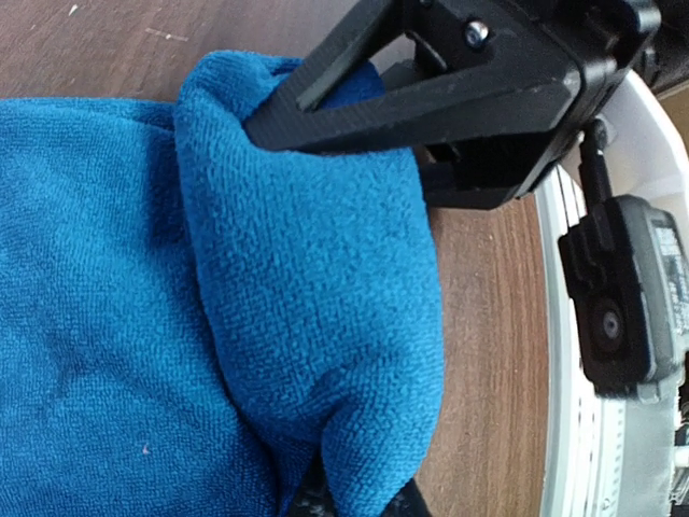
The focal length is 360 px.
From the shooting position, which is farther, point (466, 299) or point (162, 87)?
point (466, 299)

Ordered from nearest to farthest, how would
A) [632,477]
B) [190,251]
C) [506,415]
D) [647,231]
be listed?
1. [647,231]
2. [190,251]
3. [506,415]
4. [632,477]

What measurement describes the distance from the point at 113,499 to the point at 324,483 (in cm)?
5.8

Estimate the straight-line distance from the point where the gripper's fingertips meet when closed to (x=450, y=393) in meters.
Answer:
0.066

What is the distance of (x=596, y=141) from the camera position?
0.100 meters

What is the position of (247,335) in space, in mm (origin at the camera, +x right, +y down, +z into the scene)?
(-25, 15, 81)

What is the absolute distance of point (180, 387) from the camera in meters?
0.085

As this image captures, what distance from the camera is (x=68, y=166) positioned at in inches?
3.20

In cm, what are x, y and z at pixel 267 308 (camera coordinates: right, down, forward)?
(-1.9, 0.9, 8.0)

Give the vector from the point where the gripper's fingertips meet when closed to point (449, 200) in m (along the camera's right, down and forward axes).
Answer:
(0.031, -0.076, 0.025)

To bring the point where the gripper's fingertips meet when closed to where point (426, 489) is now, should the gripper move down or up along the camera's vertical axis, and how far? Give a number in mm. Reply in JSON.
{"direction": "down", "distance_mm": 37}

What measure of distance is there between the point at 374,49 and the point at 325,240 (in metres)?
0.060

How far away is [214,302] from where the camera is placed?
0.083 m

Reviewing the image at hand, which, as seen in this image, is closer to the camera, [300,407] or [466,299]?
[300,407]

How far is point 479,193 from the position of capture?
11.5 cm

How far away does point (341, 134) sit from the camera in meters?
0.080

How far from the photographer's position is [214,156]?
0.080 meters

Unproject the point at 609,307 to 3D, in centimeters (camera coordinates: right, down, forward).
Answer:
(7.0, 1.0, 8.1)

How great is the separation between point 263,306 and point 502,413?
141 millimetres

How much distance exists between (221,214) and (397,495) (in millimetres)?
73

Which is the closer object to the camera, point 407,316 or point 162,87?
point 407,316

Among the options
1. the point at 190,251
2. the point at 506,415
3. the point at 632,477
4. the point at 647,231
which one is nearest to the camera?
the point at 647,231

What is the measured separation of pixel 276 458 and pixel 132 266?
67mm

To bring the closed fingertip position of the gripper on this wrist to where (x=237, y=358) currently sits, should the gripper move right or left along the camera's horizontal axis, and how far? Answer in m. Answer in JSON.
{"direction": "left", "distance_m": 0.029}

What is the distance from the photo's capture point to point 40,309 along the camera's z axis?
69 mm

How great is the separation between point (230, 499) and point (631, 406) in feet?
1.232

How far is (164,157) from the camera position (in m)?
0.098
